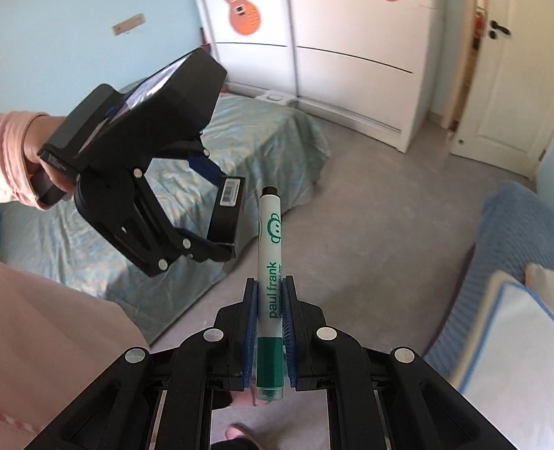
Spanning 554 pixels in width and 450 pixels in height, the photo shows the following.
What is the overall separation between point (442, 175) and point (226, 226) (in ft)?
4.692

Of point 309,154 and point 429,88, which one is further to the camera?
point 429,88

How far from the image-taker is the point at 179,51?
1.530 metres

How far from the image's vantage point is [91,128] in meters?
0.112

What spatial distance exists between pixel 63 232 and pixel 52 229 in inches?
4.07

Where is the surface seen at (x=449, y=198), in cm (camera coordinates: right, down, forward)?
(90.9, -13.9, 111.4)

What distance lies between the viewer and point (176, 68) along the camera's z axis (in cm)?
10.1

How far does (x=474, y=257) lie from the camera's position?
26.16 inches

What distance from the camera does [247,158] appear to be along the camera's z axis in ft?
2.561

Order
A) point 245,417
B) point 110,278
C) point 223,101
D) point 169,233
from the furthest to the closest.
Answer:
point 223,101 > point 245,417 > point 110,278 > point 169,233

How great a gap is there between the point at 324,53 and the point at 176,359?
1597 millimetres

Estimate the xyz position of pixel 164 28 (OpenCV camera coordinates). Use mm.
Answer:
(-815, -1443, 1315)

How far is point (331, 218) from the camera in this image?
111.7 centimetres

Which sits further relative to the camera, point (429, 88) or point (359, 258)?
point (429, 88)

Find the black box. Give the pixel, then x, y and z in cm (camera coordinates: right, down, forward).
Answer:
(230, 212), at (-3.9, -1.0, 21.2)

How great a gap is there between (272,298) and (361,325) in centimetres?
85.6

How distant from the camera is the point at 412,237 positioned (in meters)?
1.018

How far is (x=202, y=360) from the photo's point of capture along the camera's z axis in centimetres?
6.2

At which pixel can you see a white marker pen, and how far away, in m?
(271, 260), 0.125 m
